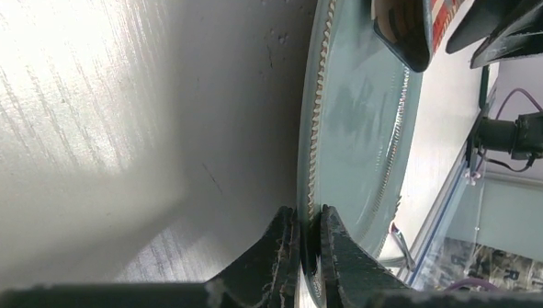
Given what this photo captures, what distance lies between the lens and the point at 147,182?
0.414 ft

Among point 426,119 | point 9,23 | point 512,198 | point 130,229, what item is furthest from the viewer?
point 512,198

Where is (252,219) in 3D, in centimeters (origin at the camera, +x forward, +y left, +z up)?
(17.2, 0.8, -2.8)

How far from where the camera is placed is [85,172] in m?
0.110

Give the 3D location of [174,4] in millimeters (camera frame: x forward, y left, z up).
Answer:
(124, 29, 45)

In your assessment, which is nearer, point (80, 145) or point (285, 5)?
point (80, 145)

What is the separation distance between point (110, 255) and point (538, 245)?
1311 mm

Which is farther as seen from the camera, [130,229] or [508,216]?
[508,216]

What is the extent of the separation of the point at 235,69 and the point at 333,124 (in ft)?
0.176

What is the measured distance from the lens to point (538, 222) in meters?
1.069

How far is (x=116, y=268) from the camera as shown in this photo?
0.122 m

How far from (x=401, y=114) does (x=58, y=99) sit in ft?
0.710

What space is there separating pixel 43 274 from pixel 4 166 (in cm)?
2.9

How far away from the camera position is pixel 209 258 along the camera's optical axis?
0.503 ft

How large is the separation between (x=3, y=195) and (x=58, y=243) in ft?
0.061

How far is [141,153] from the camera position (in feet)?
0.403

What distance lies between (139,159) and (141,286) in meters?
0.092

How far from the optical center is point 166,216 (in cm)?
13.4

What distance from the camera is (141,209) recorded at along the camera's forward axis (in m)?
0.125

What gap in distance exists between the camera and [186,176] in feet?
0.453

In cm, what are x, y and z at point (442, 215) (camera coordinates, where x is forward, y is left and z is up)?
(55.5, -24.9, -8.9)

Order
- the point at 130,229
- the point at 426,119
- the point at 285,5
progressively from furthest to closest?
the point at 426,119 > the point at 285,5 > the point at 130,229

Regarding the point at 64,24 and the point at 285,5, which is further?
the point at 285,5
